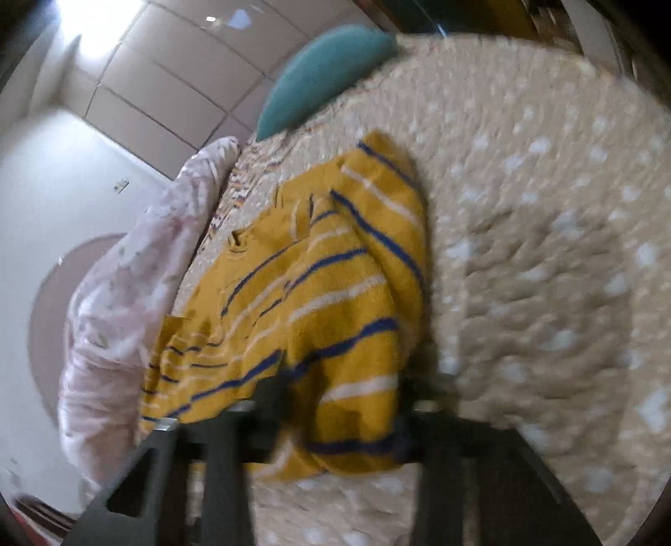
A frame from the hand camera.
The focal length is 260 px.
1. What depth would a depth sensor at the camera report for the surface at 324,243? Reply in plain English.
The surface at 324,243 lies at roughly 129 mm from the camera.
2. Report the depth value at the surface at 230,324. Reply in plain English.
The surface at 230,324 has a depth from the camera of 193 mm.
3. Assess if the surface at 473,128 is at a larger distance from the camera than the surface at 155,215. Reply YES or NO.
NO.
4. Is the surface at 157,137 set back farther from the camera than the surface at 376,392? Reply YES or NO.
YES.
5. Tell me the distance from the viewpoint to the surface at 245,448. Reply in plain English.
The surface at 245,448 appears at a camera distance of 63 mm.
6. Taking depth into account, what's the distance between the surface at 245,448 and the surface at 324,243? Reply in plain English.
The real-world distance between the surface at 245,448 and the surface at 324,243 is approximately 99 mm.
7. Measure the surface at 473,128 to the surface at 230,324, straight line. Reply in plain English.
A straight line from the surface at 473,128 to the surface at 230,324 would be 248 mm long.
